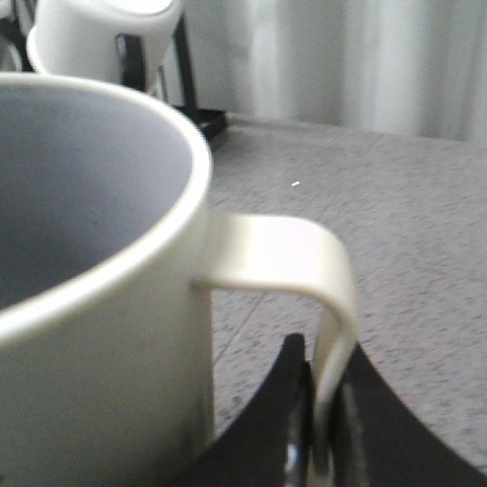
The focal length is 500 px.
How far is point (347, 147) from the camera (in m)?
0.446
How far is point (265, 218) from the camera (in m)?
0.089
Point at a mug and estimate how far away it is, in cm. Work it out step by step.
Pixel: (114, 41)
Endpoints: (27, 46), (167, 46)
Apparent size = 167 - 27 = 140 px
Physical size ≈ 9.7 cm
Distance = focal length * physical size / apparent size = 500 * 9.7 / 140 = 34.6 cm
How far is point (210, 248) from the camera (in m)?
0.081
